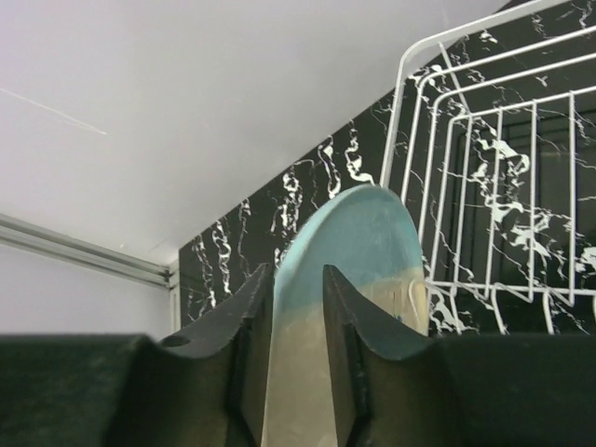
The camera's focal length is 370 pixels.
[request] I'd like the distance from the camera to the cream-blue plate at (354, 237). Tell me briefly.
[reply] Relative to the camera, the cream-blue plate at (354, 237) sits at a depth of 7.9 in.
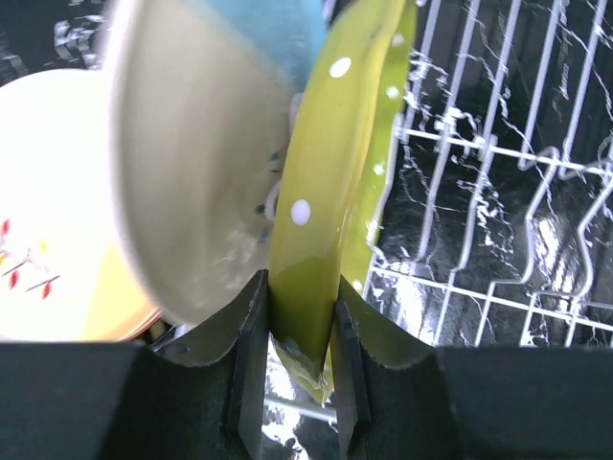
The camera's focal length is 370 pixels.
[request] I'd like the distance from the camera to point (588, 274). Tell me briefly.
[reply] Relative to the camera, point (588, 274) sits at a depth of 11.5 in.
